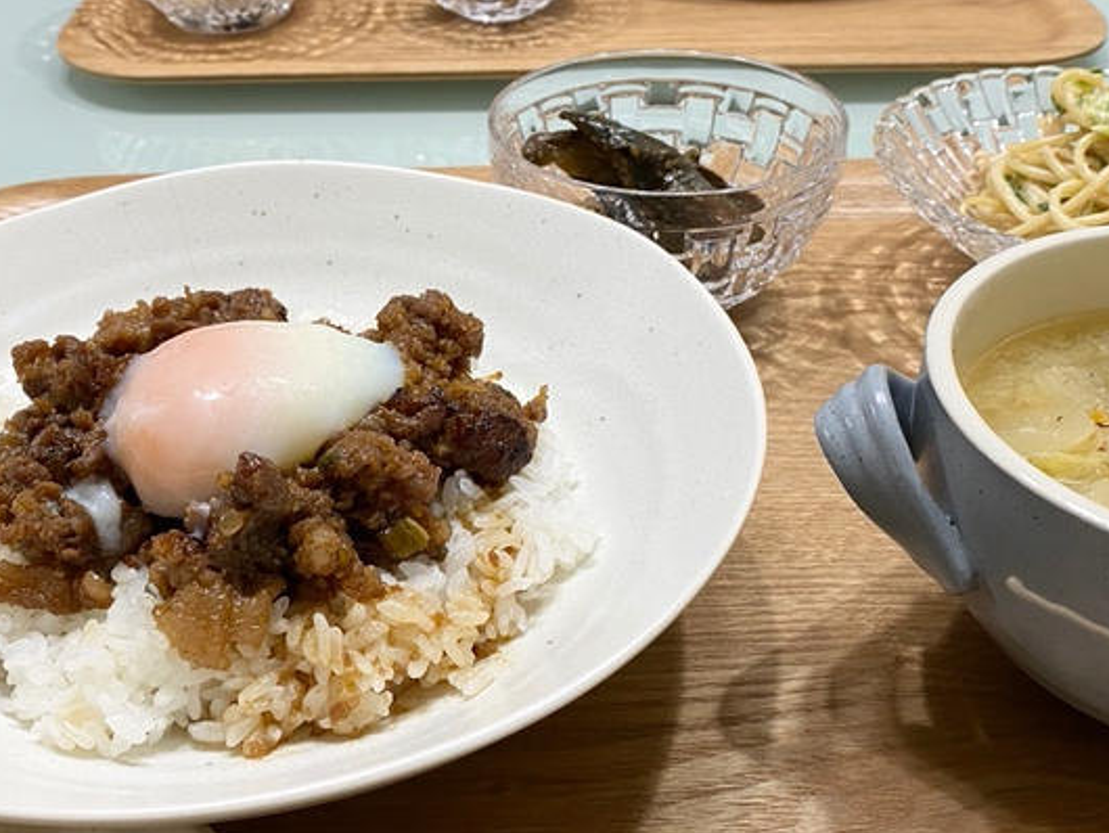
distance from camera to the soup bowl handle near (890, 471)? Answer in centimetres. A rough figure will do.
41 centimeters or so.
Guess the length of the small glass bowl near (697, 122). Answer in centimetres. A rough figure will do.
Looks like 11 centimeters.
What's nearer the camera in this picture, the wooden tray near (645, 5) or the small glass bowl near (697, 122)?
The small glass bowl is in front.
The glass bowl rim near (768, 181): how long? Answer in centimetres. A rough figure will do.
Looks like 10 centimeters.
